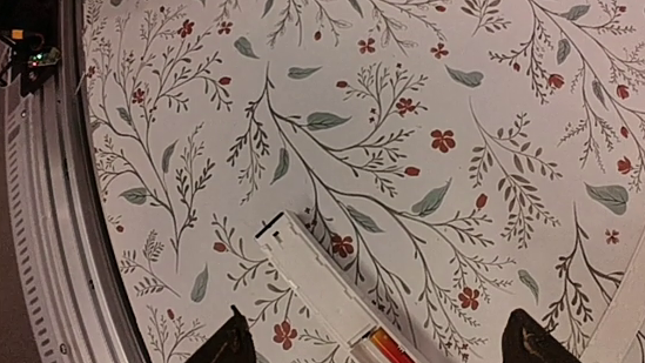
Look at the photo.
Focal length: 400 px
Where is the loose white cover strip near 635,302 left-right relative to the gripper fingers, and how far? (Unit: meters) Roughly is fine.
To be in line with the loose white cover strip near 635,302, the fingertips should slide 0.17 m to the right.
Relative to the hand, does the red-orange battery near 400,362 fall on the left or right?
Aligning the TCP with the red-orange battery near 400,362 requires a shift to the right.
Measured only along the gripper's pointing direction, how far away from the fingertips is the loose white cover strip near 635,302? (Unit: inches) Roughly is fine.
Depth-wise, along the approach, the loose white cover strip near 635,302 lies in front of the fingers by 3 in.
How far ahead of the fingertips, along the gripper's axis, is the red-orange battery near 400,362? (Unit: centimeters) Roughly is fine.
In the pointing direction, the distance still to close between the jaws and the red-orange battery near 400,362 is 6 cm.
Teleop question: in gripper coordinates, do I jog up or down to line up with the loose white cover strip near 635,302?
For pointing at the loose white cover strip near 635,302, the required vertical shift in the gripper's own frame is down.
